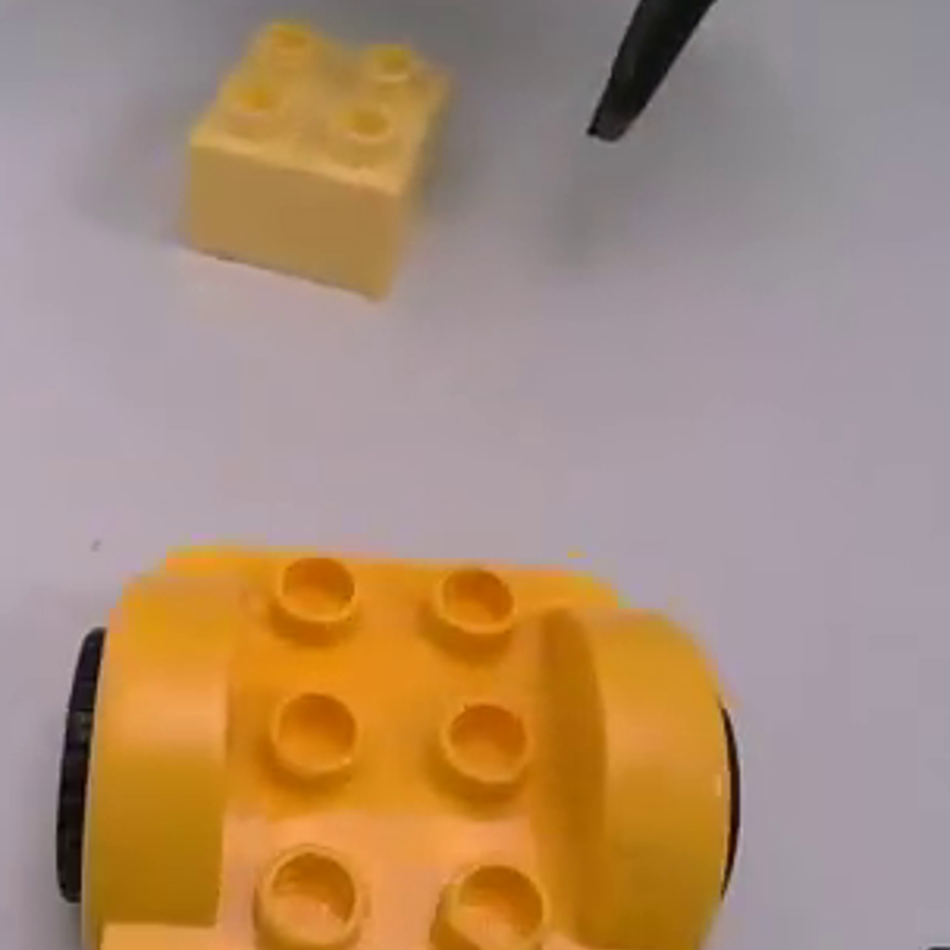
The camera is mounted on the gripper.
Set the gripper width for the yellow block: how wide is it?
[1] 7 centimeters
[2] 3 centimeters
[3] 2 centimeters
[4] 14 centimeters
2
What distance is the yellow block from the camera at?
[1] 8 centimeters
[2] 17 centimeters
2
